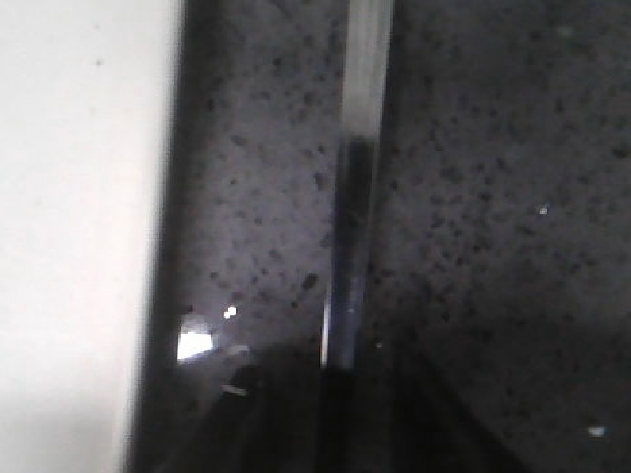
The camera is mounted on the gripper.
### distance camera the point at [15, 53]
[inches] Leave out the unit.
4.9

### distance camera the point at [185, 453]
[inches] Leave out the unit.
3.4

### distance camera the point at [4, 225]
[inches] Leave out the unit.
4.9

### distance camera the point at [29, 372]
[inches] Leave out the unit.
5.0

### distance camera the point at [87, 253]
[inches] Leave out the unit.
4.9

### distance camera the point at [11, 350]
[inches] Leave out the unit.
5.0

